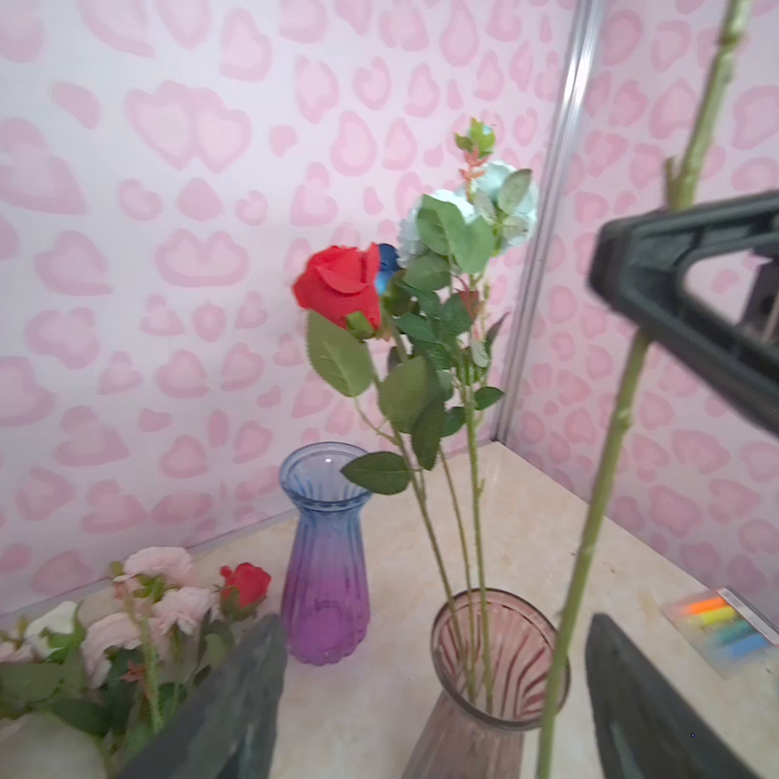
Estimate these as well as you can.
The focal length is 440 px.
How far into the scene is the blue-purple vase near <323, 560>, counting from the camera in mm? About 442 millimeters.
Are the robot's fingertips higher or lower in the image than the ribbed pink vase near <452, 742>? Higher.
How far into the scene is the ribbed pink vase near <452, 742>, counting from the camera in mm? About 311 millimeters.
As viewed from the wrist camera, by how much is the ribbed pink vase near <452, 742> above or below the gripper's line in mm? Down by 263 millimeters.
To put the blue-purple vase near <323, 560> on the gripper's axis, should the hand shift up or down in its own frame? Down.
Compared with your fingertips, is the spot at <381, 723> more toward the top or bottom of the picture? Bottom.
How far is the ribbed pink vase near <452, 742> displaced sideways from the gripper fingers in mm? Right by 17 millimeters.
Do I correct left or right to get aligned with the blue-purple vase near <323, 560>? Left.
